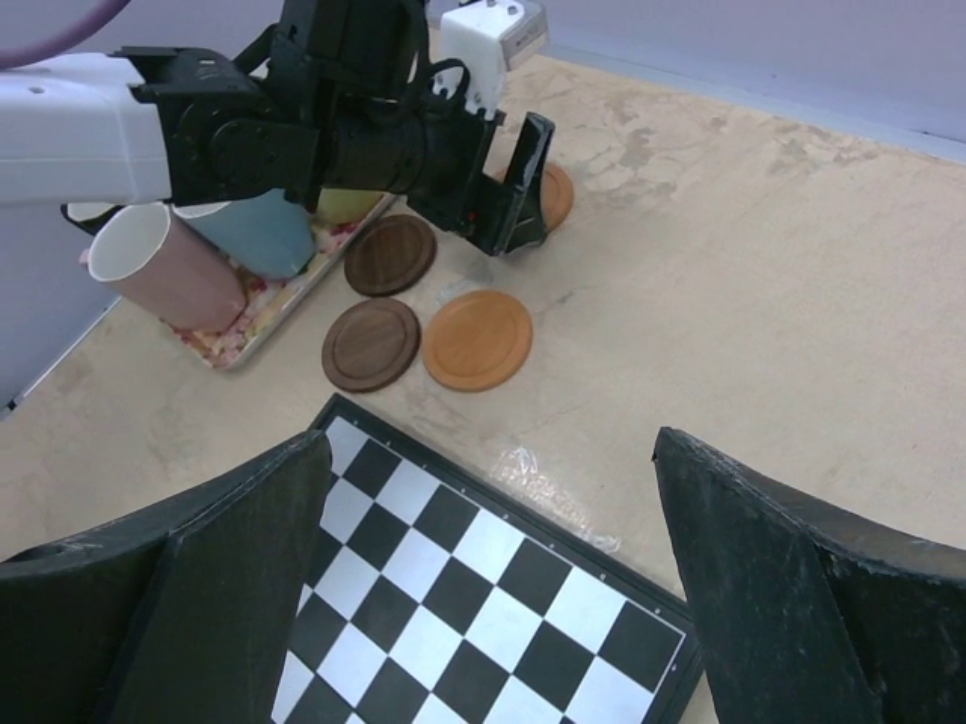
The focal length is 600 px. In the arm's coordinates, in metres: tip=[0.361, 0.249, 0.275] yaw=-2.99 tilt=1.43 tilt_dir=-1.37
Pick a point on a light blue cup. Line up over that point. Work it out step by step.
Light blue cup: pixel (263, 233)
Where the gripper would land: (613, 604)
Error right in the image ≈ -0.257 m
Error up in the image ≈ 0.298 m
Image right, in the arm's axes = (cos(yaw), sin(yaw)) = (cos(-2.99), sin(-2.99)) = (-0.989, -0.151)
Image up, in the arm's axes = (-sin(yaw), cos(yaw)) = (0.151, -0.989)
Move = error right × image right + error up × image up = -0.257 × (-0.989, -0.151) + 0.298 × (0.151, -0.989) = (0.299, -0.256) m
New position = tip + move = (0.361, 0.249) + (0.299, -0.256) = (0.660, -0.007) m
Distance to move = √(0.299² + (-0.256)²) = 0.394 m
Already lined up (within 0.02 m)? 0.394 ≥ 0.02, so no
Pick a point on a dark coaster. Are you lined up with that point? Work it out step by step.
Dark coaster: pixel (394, 252)
Where the gripper would land: (613, 604)
Error right in the image ≈ -0.167 m
Error up in the image ≈ 0.310 m
Image right, in the arm's axes = (cos(yaw), sin(yaw)) = (cos(-2.99), sin(-2.99)) = (-0.989, -0.151)
Image up, in the arm's axes = (-sin(yaw), cos(yaw)) = (0.151, -0.989)
Move = error right × image right + error up × image up = -0.167 × (-0.989, -0.151) + 0.310 × (0.151, -0.989) = (0.212, -0.281) m
New position = tip + move = (0.361, 0.249) + (0.212, -0.281) = (0.573, -0.032) m
Distance to move = √(0.212² + (-0.281)²) = 0.352 m
Lined up (within 0.02 m)? 0.352 ≥ 0.02, so no
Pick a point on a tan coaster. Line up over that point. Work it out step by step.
Tan coaster: pixel (480, 335)
Where the gripper would land: (613, 604)
Error right in the image ≈ -0.085 m
Error up in the image ≈ 0.205 m
Image right, in the arm's axes = (cos(yaw), sin(yaw)) = (cos(-2.99), sin(-2.99)) = (-0.989, -0.151)
Image up, in the arm's axes = (-sin(yaw), cos(yaw)) = (0.151, -0.989)
Move = error right × image right + error up × image up = -0.085 × (-0.989, -0.151) + 0.205 × (0.151, -0.989) = (0.115, -0.190) m
New position = tip + move = (0.361, 0.249) + (0.115, -0.190) = (0.476, 0.059) m
Distance to move = √(0.115² + (-0.190)²) = 0.222 m
Already lined up (within 0.02 m)? 0.222 ≥ 0.02, so no
